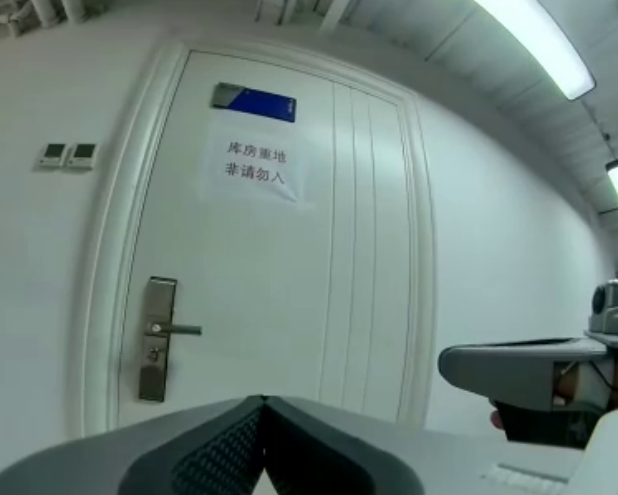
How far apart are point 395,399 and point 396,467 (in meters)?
0.861

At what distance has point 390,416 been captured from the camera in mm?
720

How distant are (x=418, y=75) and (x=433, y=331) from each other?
1.262m

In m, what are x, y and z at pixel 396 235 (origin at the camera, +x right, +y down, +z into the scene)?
(0.306, -0.043, 0.875)

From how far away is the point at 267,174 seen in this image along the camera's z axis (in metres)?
0.746

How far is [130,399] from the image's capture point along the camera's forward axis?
462mm

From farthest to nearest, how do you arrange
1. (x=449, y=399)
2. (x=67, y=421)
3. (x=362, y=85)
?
1. (x=362, y=85)
2. (x=449, y=399)
3. (x=67, y=421)

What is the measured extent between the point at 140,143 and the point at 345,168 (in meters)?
0.656

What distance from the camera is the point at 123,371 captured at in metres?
0.475

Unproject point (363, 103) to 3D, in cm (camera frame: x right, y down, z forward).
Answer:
(23.5, -59.0, 98.2)

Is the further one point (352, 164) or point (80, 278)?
point (352, 164)

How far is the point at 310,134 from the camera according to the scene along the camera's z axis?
0.841 meters

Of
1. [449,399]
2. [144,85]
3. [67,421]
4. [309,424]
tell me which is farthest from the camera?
[449,399]

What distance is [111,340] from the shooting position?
479 mm

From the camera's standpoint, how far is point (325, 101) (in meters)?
0.907

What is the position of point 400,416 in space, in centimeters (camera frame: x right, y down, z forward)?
(33.1, 56.0, 73.3)

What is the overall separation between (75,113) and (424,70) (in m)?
1.632

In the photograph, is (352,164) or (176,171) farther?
(352,164)

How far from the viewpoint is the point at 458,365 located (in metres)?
0.137

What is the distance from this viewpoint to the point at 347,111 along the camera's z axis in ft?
3.064

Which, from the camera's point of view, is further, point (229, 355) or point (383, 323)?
point (383, 323)

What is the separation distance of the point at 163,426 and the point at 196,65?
3.475 ft

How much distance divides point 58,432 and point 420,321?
1.161m
